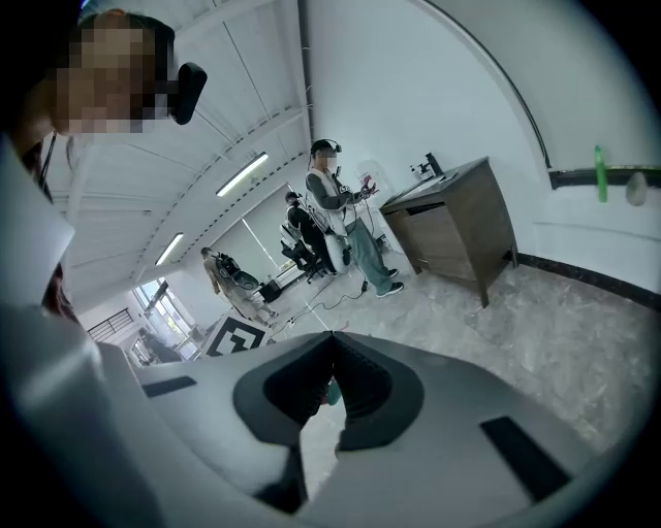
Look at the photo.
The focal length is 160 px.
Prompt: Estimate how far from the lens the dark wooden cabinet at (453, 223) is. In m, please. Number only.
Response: 0.64

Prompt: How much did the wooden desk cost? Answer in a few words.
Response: Can't tell from the photo.

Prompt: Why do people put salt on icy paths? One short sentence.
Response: Salt lowers the freezing point of water, so the ice melts.

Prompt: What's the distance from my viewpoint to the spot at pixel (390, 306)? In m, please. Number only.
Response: 1.33

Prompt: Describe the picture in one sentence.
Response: A tilted fisheye view past a gripper's jaws shows a white room with a marbled floor, a brown wooden desk against the wall, and several people wearing headgear or backpacks.

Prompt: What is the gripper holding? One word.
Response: Nothing

